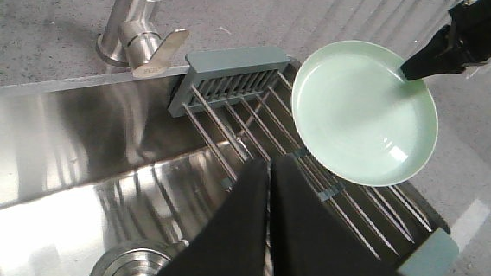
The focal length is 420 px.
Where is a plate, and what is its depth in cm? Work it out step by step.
Pixel: (366, 121)
Opposite edges: (311, 56), (417, 171)
Size in pixels = √((417 − 311)² + (171 − 56)²) = 156 px
Real size ≈ 17.8 cm
Depth = focal length × real size ÷ size in pixels = 420 × 17.8 ÷ 156 = 47.9 cm
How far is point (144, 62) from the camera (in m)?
0.426
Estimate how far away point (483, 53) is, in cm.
43.8
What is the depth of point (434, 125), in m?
0.502
